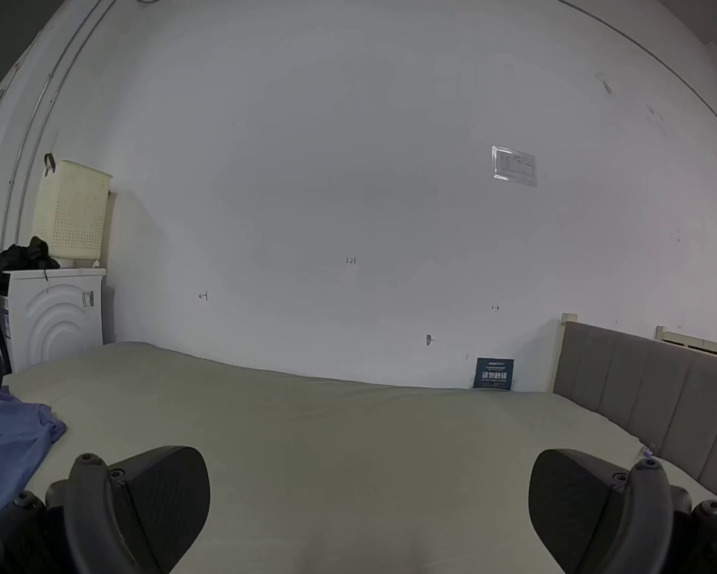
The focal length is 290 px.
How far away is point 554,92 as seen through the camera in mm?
1067

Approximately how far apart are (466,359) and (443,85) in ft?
4.08

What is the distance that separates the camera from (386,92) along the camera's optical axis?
1107 mm

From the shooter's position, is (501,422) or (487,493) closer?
(487,493)

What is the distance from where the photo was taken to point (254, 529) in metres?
0.30

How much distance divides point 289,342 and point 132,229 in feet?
3.38

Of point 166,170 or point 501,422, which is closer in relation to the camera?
point 501,422

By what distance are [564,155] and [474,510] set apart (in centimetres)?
149.6

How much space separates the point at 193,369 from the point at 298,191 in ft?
2.67

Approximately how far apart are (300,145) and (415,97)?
553 mm

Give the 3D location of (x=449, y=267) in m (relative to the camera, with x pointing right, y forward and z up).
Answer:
(0.362, 1.111, 0.082)

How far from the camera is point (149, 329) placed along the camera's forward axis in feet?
3.84

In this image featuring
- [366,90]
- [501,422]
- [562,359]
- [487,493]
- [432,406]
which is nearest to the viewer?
[487,493]

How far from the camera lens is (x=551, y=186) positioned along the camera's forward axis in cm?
108.3

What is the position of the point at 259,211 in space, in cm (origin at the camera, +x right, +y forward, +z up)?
(-41.4, 114.1, 32.1)

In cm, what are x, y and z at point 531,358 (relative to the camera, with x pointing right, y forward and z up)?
(76.6, 109.1, -30.6)

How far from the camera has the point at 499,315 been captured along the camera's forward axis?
1101 millimetres

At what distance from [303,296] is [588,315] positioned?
4.309 feet

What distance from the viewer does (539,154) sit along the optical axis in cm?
108.3

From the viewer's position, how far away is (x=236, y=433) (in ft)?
1.90

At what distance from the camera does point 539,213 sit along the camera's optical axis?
3.573 ft

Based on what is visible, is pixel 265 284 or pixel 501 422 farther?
pixel 265 284

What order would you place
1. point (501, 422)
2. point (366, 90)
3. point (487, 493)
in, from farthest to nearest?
point (366, 90)
point (501, 422)
point (487, 493)
